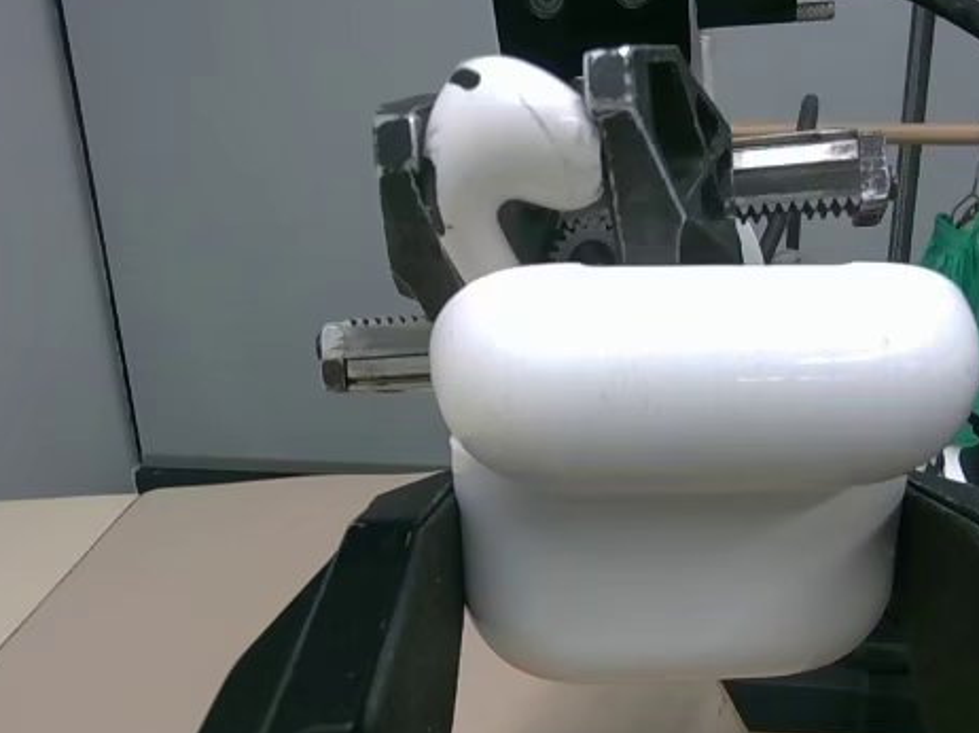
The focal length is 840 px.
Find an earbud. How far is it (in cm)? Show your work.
Location: (509, 130)
Edge pixels: (437, 176), (597, 147)
Apparent size = √((597 - 437)² + (176 - 147)²) = 163 px
Physical size ≈ 1.9 cm
Depth = focal length × physical size / apparent size = 840 × 1.9 / 163 = 9.8 cm
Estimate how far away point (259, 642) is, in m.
0.068
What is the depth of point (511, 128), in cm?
9.4
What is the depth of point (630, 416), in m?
0.074
